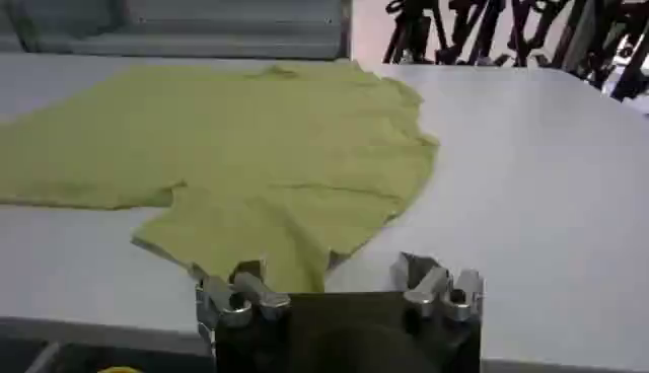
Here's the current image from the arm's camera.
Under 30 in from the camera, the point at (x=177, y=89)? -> yes
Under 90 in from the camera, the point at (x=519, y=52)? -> yes
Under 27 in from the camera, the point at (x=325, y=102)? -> yes
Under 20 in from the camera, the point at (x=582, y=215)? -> yes
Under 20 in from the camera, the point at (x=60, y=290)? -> yes
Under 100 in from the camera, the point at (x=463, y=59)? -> yes
